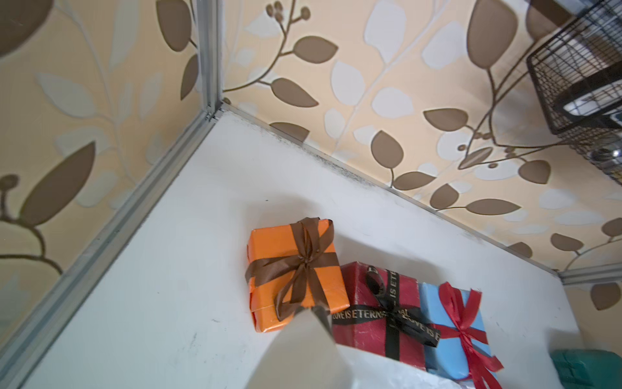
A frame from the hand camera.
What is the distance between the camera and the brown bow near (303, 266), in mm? 320
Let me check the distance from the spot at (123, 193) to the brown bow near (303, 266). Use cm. 34.1
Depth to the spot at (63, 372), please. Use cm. 26.0
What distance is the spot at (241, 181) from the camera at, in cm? 45.1
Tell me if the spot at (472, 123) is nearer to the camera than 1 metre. Yes
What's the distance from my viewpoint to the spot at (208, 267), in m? 0.359
